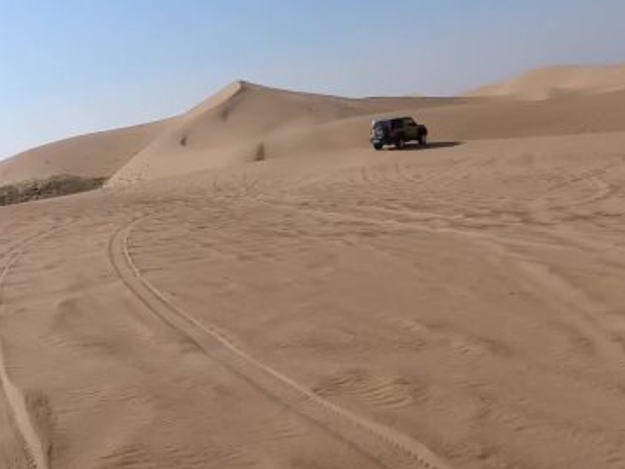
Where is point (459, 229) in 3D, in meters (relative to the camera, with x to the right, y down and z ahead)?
(1.91, -0.06, 11.45)

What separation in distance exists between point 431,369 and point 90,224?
12361 mm

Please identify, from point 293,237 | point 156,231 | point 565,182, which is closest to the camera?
point 293,237

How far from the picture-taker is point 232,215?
16.5m

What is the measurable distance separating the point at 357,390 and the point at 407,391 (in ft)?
0.91

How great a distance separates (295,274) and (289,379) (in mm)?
3634

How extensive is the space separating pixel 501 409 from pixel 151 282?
4.91 meters

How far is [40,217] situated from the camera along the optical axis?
18877mm

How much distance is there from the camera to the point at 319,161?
32.6 meters

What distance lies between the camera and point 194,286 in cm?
828

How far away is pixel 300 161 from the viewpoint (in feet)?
112

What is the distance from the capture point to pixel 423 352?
5531 millimetres

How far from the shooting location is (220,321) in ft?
21.9

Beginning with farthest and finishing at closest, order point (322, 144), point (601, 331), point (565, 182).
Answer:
1. point (322, 144)
2. point (565, 182)
3. point (601, 331)

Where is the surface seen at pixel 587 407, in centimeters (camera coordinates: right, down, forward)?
(137, 87, 439)

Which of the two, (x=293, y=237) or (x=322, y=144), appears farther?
(x=322, y=144)

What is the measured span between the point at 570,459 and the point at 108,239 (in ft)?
33.6

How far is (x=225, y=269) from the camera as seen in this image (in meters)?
9.26

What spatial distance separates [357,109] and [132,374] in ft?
207

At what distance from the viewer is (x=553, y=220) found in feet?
38.9

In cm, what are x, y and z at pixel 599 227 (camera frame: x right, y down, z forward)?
(351, -8, 1084)

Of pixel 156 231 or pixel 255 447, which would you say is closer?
pixel 255 447

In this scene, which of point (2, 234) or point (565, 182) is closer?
point (2, 234)
